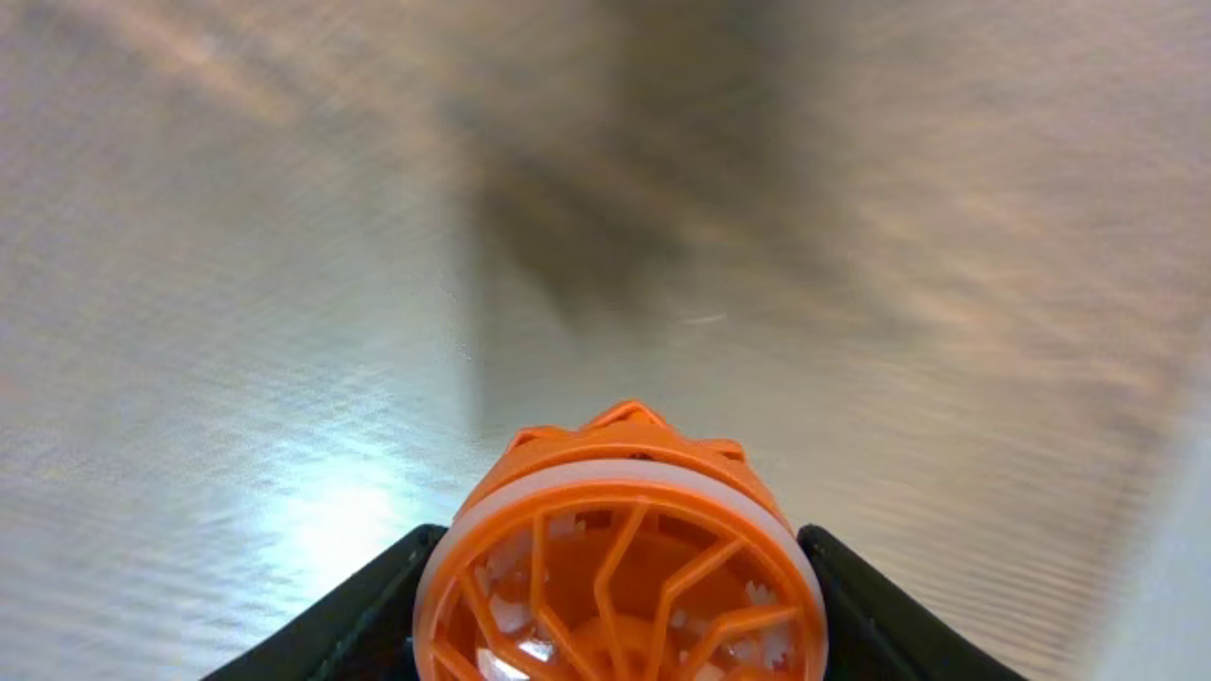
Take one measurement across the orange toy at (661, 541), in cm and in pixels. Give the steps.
True span ~ 4.2 cm
Opposite edges: (441, 541), (793, 541)
Span in pixels = 793 - 441 = 352 px
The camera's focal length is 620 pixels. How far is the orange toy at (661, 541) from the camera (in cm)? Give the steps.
Distance = focal length * true span / span in pixels = 620 * 4.2 / 352 = 7.4 cm
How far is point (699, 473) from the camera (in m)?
0.073
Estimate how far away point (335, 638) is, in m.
0.062
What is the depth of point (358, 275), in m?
0.152
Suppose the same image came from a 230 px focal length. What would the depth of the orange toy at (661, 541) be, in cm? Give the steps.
Distance = focal length * true span / span in pixels = 230 * 4.2 / 352 = 2.7 cm
